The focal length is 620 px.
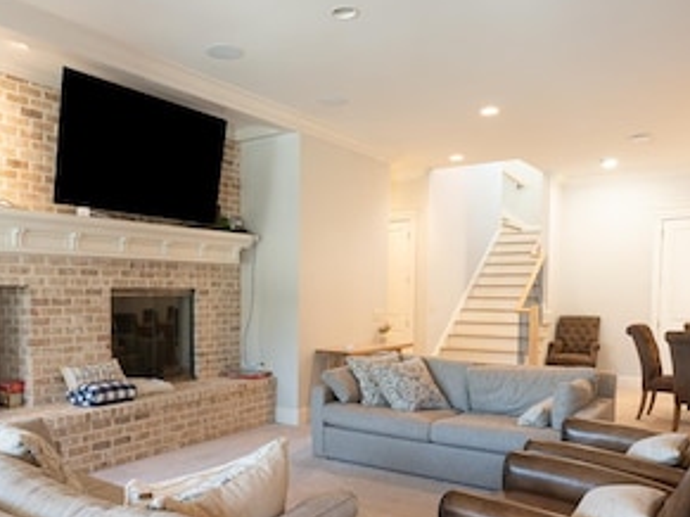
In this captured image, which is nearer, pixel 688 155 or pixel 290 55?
pixel 290 55

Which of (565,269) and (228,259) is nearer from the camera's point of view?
(228,259)

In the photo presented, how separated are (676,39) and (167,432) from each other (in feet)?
14.3

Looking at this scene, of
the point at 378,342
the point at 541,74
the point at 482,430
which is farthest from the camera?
the point at 378,342

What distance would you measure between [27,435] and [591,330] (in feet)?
25.7

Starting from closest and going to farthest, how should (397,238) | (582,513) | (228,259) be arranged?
(582,513), (228,259), (397,238)

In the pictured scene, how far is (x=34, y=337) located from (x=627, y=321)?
7.31m

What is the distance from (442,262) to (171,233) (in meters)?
4.62

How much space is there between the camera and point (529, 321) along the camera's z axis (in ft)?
25.8

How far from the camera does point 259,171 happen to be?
6.09 meters

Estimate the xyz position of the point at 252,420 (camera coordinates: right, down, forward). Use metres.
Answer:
(-0.87, 1.51, 5.55)

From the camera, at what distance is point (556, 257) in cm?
887

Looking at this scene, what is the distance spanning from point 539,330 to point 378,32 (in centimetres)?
519

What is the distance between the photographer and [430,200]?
857 cm

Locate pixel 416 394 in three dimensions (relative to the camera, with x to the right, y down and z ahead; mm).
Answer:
(490, 1011, 4528)

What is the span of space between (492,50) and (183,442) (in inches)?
142

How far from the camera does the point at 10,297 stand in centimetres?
428

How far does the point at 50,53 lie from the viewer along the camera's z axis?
401 centimetres

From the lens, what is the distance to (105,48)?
4030mm

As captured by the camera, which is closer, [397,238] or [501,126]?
[501,126]

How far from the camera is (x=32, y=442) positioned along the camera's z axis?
6.77 ft

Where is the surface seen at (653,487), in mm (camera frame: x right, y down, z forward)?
(1203, 922, 2537)

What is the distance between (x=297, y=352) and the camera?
5.81 meters
